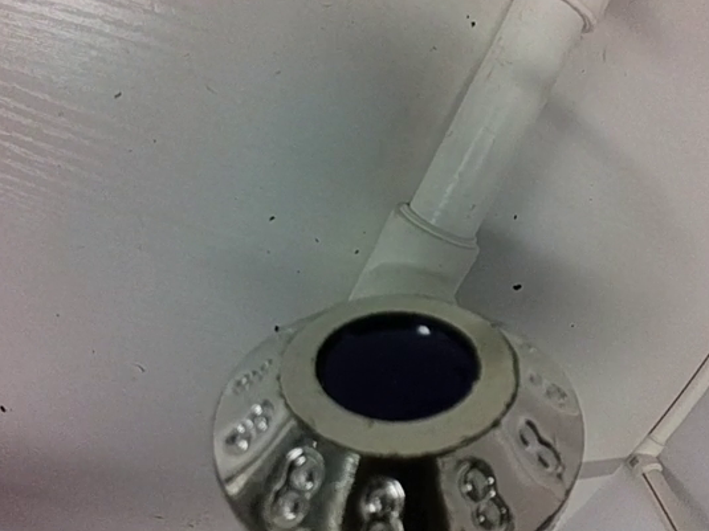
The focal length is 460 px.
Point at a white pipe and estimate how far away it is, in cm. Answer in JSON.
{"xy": [504, 101], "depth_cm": 13.7}
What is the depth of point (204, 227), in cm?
14.6
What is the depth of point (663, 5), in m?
0.169
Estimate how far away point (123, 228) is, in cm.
13.5
